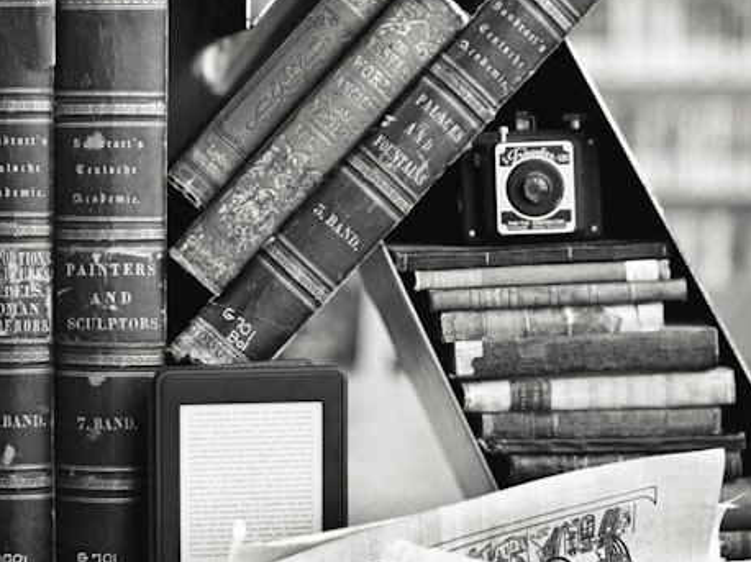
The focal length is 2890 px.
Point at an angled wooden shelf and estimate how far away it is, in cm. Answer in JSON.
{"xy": [559, 72], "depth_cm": 189.6}
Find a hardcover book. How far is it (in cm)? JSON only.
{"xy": [17, 281], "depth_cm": 172.9}
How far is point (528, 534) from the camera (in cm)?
167.9
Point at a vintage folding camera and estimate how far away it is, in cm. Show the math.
Position in the image: (532, 182)
Edge pixels: (459, 197), (597, 167)
Apparent size = √((597 - 459)² + (197 - 167)²) = 141 px
Actual size ≈ 9.1 cm
Depth = focal length × actual size / apparent size = 2890 × 9.1 / 141 = 186.5 cm
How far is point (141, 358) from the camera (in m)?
1.728
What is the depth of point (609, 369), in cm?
183.8
